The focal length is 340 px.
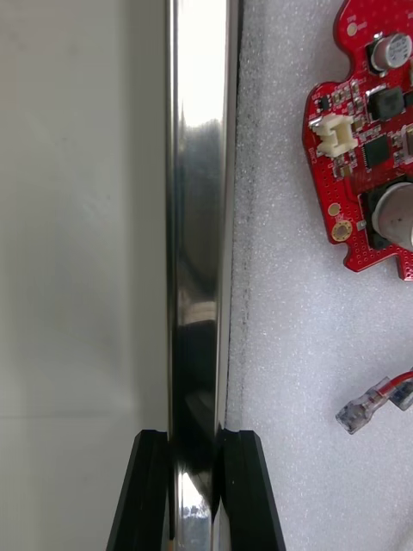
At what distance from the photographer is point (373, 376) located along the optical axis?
0.125 m

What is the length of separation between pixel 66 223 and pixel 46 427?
7.2 centimetres

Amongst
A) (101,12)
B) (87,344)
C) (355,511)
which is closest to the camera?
(101,12)

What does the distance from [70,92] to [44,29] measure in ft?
0.048

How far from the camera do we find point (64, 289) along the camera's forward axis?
0.337ft

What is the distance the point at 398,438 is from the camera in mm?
134

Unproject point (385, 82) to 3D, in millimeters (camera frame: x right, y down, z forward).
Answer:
(49, -51, 89)

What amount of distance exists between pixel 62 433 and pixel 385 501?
13.6 centimetres

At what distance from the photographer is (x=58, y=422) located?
0.382 ft

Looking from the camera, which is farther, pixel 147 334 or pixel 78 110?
pixel 147 334

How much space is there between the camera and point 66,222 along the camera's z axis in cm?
9.6

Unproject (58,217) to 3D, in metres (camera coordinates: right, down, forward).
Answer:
(-0.040, -0.016, 0.096)

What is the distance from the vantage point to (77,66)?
8.5cm

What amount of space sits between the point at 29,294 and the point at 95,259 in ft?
0.076

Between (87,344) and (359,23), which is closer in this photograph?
(359,23)

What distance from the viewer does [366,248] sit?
0.341 feet

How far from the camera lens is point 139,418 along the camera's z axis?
118mm

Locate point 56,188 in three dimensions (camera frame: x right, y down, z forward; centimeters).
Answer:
(-3.9, -2.4, 9.3)

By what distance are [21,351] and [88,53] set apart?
88 mm

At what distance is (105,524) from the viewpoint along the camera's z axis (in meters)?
0.131

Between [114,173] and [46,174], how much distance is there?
19 mm

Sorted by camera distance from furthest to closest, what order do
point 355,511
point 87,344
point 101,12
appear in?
point 355,511, point 87,344, point 101,12

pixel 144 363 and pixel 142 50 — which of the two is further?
pixel 144 363
